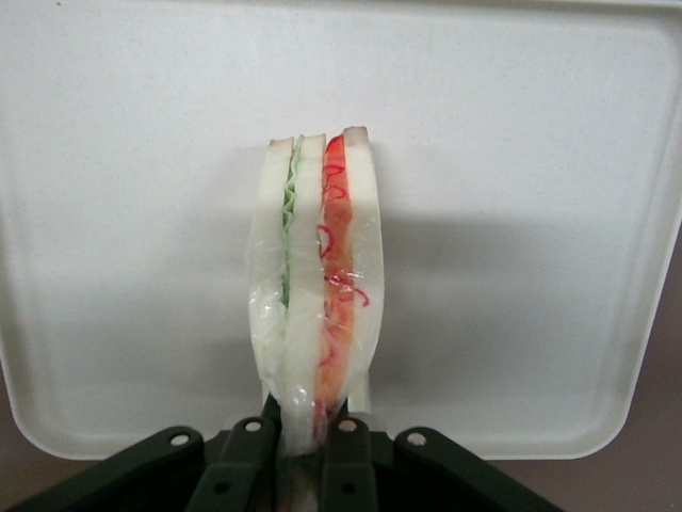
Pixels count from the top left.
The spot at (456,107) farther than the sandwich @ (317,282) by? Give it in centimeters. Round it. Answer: 7
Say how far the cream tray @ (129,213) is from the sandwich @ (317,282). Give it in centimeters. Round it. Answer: 14
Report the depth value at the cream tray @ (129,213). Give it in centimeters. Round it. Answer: 22
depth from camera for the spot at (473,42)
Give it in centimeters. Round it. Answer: 21
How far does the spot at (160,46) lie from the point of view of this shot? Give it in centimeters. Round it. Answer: 20
